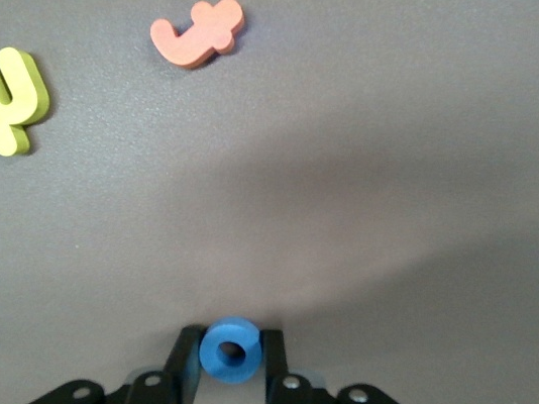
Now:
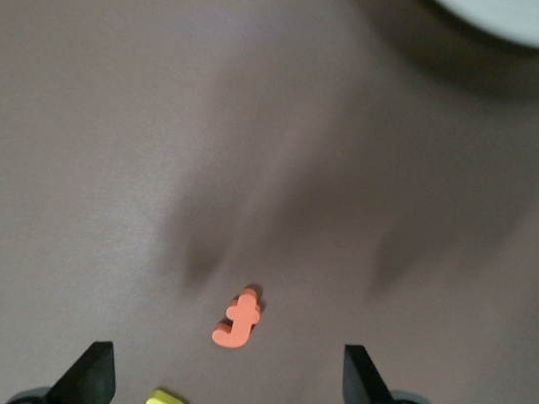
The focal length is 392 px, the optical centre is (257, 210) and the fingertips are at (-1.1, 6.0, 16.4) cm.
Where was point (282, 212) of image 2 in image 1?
out of view
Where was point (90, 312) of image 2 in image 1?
out of view
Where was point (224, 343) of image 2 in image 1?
[161, 46]
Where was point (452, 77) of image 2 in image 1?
out of view
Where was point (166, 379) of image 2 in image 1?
[50, 48]
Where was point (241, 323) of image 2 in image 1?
[199, 35]
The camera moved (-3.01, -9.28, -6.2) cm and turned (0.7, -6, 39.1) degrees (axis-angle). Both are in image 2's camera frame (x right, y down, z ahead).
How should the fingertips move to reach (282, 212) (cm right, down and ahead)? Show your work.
Same point in image 1: out of view, so can't triangulate
Depth ≈ 19.1 cm
Right of the camera = (x − centre x) × depth ÷ focal length = (282 − 257) × 19.1 ÷ 392 = 1.2 cm
Down from the camera = (y − centre y) × depth ÷ focal length = (212 − 210) × 19.1 ÷ 392 = 0.1 cm
Offset = (right, down, depth) − fingertips = (1.2, 0.1, 19.1) − (-1.1, 6.0, 16.4) = (2.3, -5.9, 2.7) cm
Between the fingers? no
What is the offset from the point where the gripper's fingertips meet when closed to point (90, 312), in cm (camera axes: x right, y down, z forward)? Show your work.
Same point in image 1: out of view, so can't triangulate
Depth ≈ 20.5 cm
Right of the camera = (x − centre x) × depth ÷ focal length = (90 − 257) × 20.5 ÷ 392 = -8.7 cm
Down from the camera = (y − centre y) × depth ÷ focal length = (312 − 210) × 20.5 ÷ 392 = 5.3 cm
Offset = (right, down, depth) − fingertips = (-8.7, 5.3, 20.5) − (-1.1, 6.0, 16.4) = (-7.6, -0.7, 4.1) cm
Between the fingers? no
